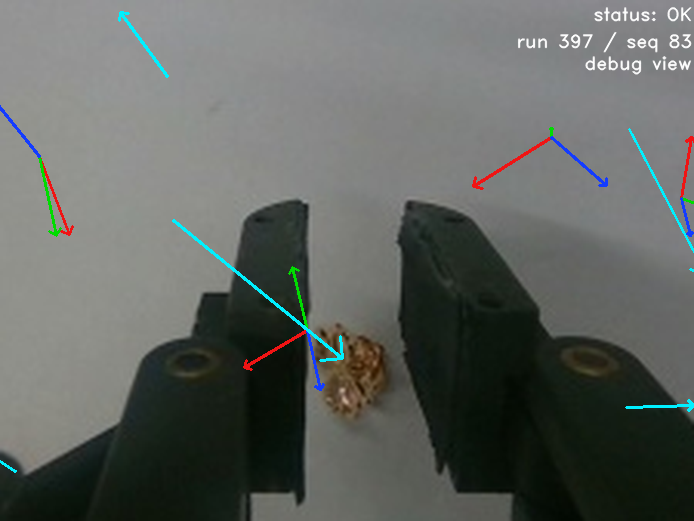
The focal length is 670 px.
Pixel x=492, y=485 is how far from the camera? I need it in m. 0.081 metres.
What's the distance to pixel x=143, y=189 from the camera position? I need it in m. 0.154 metres.
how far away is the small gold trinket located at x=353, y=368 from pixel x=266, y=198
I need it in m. 0.042 metres.
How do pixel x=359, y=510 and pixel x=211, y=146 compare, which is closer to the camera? Pixel x=359, y=510.
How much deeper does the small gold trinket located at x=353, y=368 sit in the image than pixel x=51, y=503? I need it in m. 0.068 metres.
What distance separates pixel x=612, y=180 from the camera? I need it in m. 0.130 metres.
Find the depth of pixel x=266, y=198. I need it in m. 0.146 metres.
